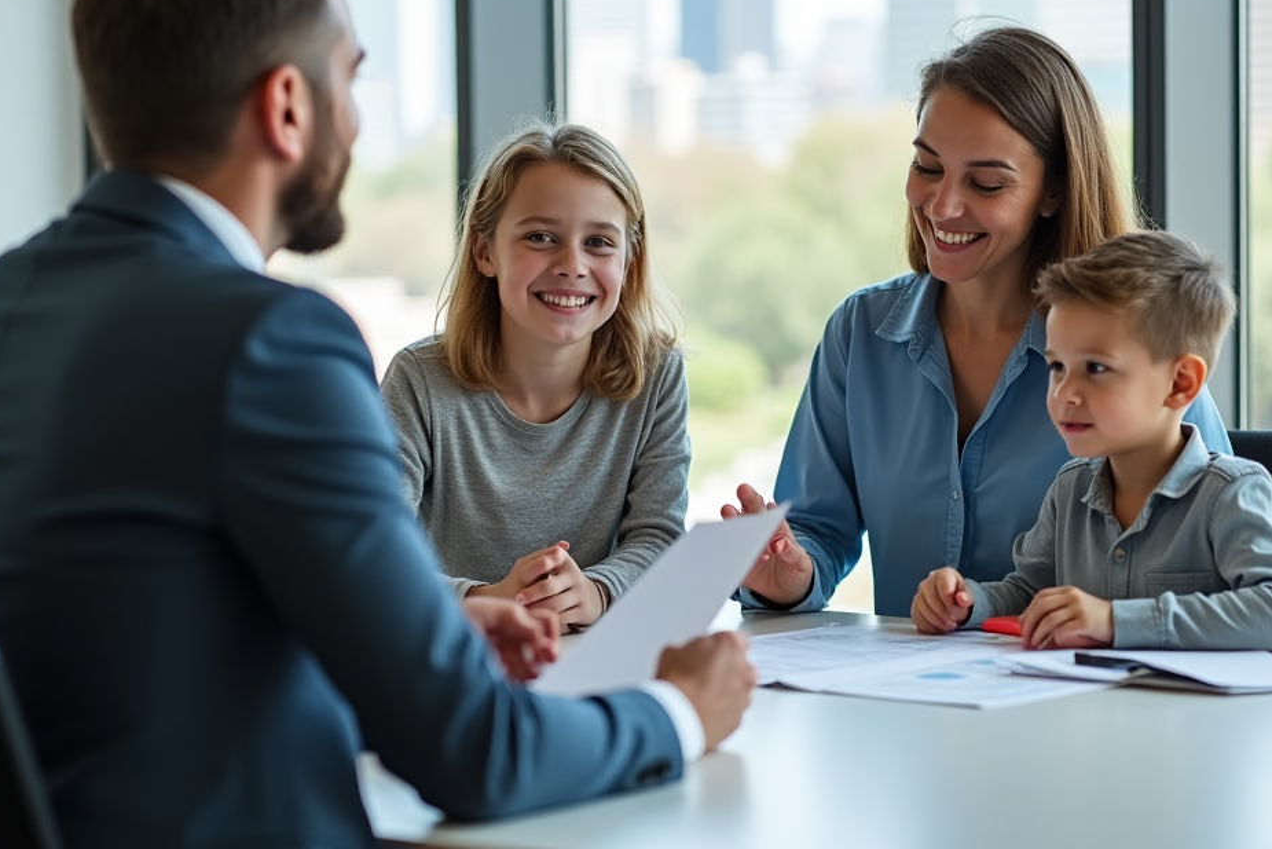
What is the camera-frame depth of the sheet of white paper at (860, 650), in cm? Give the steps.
Edge pixels: (757, 675), (1001, 637)
True size across the line of sight ≈ 18.0 cm
Apparent size = √((1001 − 757)² + (675 − 637)²) = 247 px
Focal length ≈ 3230 px
Distance from the camera = focal length × true size / apparent size = 3230 × 18.0 / 247 = 235.4 cm
